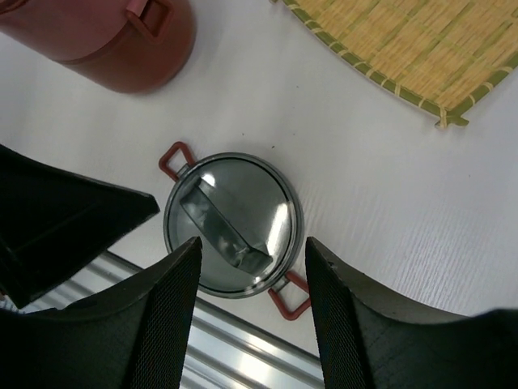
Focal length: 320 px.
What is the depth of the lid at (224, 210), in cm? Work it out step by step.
Real size ~ 14.6 cm
Opposite edges: (187, 165), (279, 278)
Size in pixels = sqrt((279 - 187)**2 + (278 - 165)**2) = 146 px
Depth = focal length * real size / size in pixels = 320 * 14.6 / 146 = 32.0 cm
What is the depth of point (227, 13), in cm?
34.7
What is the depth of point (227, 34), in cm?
34.5
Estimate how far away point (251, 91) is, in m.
0.33
